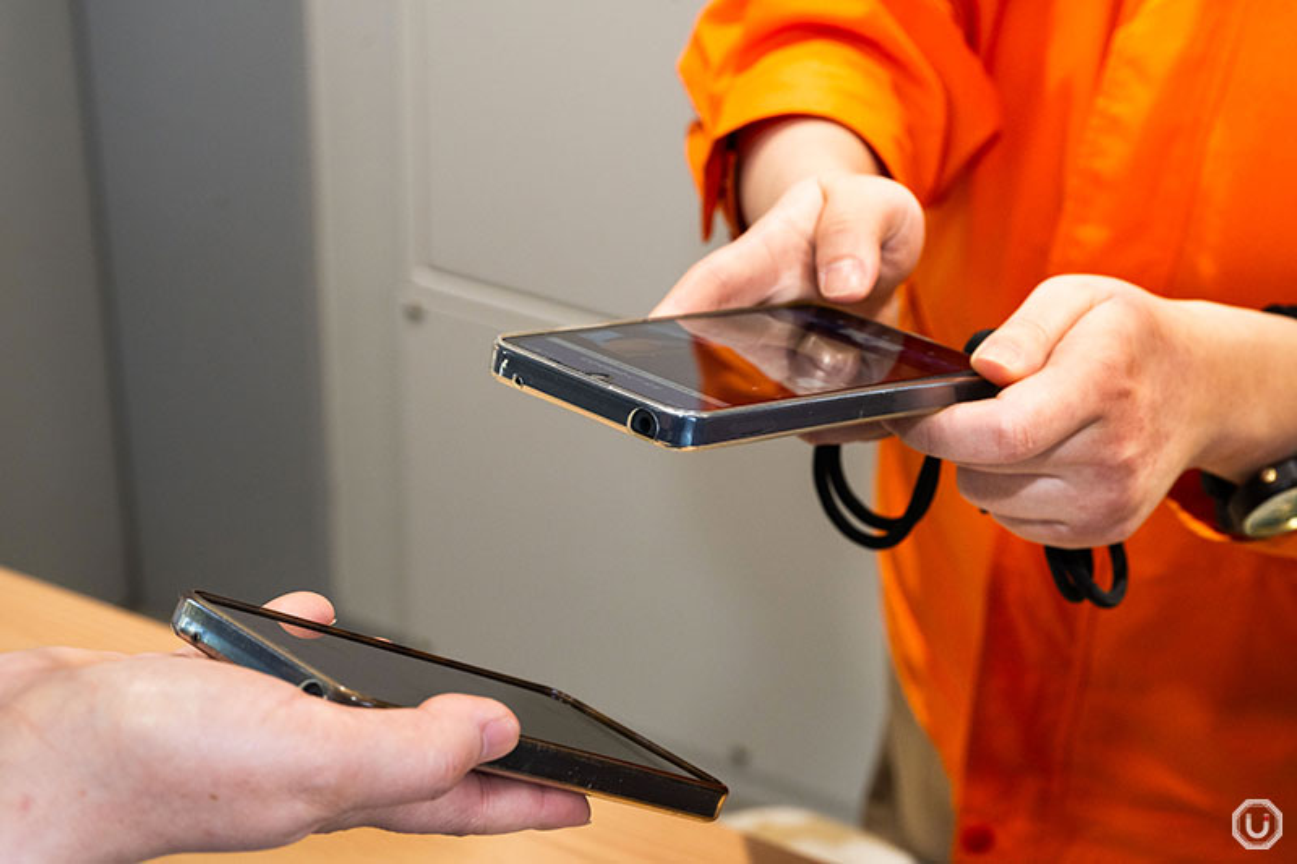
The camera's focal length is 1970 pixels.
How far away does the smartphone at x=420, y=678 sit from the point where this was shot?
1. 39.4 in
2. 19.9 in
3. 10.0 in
2
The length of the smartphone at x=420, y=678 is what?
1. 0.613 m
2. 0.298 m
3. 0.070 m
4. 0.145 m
4
